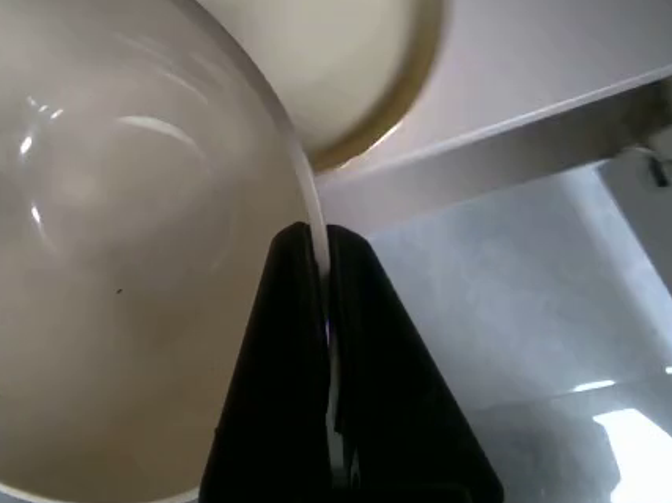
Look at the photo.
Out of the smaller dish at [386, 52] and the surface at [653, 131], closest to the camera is the smaller dish at [386, 52].
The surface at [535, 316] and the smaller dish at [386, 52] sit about 18.6 inches from each other.
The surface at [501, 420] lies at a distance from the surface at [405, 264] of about 8.8 inches.
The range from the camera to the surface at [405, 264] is 26.4 inches.
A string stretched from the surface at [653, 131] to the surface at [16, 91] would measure 16.6 inches.
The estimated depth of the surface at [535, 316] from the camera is 25.2 inches.
